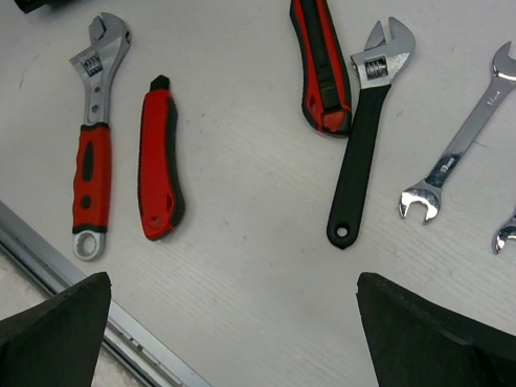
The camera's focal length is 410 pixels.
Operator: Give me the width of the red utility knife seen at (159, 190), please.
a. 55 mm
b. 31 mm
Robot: b.
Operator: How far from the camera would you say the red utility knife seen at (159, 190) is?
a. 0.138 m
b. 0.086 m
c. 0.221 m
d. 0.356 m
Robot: d.
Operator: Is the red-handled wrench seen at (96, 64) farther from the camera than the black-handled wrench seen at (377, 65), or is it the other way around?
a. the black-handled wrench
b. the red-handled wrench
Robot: b.
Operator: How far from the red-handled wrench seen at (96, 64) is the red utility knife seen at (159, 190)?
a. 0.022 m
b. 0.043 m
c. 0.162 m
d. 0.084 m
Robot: c.
